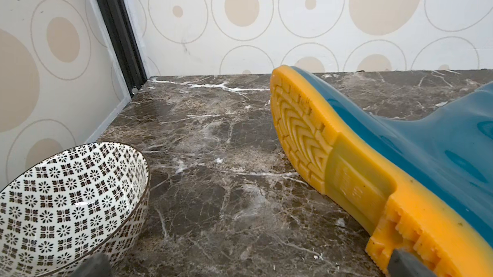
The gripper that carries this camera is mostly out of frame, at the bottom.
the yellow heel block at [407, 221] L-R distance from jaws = right by 9.6 cm
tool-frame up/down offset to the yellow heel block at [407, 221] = down by 4.2 cm
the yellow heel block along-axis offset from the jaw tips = 5.8 cm
